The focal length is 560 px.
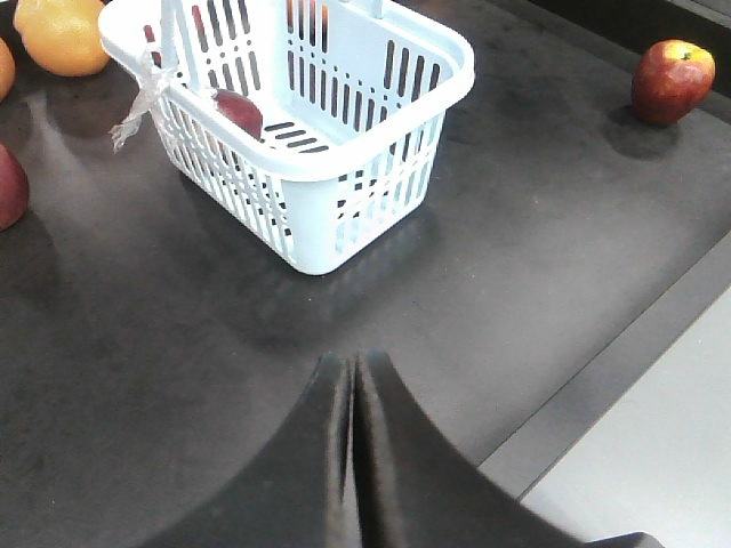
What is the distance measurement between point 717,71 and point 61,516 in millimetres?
745

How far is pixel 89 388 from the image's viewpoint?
0.402 meters

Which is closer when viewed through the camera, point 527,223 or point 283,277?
point 283,277

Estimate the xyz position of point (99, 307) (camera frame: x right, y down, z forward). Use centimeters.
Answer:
(-19.6, 4.1, 44.8)

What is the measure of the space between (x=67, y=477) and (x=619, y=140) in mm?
570

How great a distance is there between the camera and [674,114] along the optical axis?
57.3 cm

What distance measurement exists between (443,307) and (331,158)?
170mm

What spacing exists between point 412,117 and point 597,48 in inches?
17.32

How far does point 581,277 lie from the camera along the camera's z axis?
0.472 m

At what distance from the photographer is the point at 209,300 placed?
453 millimetres

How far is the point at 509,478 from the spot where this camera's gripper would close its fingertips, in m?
0.226

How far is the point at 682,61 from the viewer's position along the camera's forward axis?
547 millimetres

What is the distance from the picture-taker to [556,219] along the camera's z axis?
0.514 m

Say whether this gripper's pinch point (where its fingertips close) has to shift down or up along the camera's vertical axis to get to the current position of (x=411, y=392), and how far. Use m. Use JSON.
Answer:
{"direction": "down", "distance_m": 0.068}

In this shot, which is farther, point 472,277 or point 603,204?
point 603,204

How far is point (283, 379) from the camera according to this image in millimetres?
409

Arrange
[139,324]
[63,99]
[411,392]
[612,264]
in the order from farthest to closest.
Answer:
[63,99] → [612,264] → [139,324] → [411,392]

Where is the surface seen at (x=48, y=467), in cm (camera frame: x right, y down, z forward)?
(-19.2, 13.5, 36.5)

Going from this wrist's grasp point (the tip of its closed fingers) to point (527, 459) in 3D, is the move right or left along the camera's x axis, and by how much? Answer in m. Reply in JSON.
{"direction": "right", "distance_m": 0.097}

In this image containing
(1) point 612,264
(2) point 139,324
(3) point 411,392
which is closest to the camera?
(3) point 411,392

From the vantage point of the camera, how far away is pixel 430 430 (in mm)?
85

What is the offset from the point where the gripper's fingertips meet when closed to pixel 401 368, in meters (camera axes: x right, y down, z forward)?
(0.038, 0.053, 0.296)

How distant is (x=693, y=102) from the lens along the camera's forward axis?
557 millimetres

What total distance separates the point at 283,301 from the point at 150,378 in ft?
0.370

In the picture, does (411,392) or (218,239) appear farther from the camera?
(218,239)

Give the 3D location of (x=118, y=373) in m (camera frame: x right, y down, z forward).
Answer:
(-0.166, 0.085, 0.410)

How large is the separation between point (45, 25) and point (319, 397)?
0.636 m
